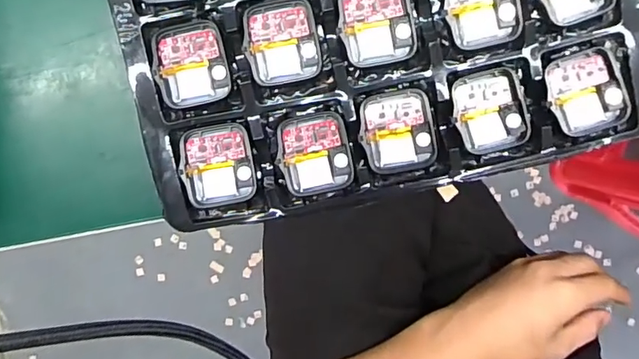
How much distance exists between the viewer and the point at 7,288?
3.224 feet

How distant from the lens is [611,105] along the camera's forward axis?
254 mm

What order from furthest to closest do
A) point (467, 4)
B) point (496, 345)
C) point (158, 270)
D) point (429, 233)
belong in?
point (158, 270) > point (429, 233) > point (496, 345) > point (467, 4)

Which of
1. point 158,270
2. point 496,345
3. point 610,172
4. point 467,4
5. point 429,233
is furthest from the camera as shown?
point 158,270

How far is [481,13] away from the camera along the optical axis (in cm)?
24.9

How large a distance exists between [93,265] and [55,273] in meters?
0.080

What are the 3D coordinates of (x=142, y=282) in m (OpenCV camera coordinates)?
(-0.367, 0.212, 1.019)

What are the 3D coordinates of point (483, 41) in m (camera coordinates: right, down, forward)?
(0.085, -0.072, 0.251)

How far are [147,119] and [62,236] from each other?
0.334ft

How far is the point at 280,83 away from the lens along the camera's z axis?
0.834 ft

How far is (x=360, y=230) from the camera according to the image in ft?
1.270

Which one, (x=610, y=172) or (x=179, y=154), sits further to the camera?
(x=610, y=172)

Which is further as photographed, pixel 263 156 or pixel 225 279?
pixel 225 279

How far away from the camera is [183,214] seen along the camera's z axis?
0.263 metres

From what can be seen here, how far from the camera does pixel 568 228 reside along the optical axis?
1048 mm

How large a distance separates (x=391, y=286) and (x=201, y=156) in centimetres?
23.3

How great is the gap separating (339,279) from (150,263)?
2.347 ft

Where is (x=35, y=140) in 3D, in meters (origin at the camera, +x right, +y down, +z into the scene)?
(-0.164, -0.023, 0.280)

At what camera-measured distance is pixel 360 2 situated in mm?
246

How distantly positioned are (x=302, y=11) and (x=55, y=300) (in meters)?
1.000

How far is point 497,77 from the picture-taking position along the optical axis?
0.846ft

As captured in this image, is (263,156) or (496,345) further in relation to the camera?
(496,345)

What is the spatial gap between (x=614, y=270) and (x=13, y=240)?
1131mm
